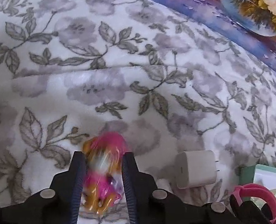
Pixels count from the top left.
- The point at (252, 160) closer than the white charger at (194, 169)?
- No
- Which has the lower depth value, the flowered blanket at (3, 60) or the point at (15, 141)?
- The point at (15, 141)
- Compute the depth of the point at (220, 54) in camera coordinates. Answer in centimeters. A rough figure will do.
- 34 centimeters
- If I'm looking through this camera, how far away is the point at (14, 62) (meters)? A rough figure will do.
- 0.21 meters
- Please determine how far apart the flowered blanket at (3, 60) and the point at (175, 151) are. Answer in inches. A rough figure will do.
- 10 inches
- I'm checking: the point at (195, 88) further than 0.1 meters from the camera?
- Yes
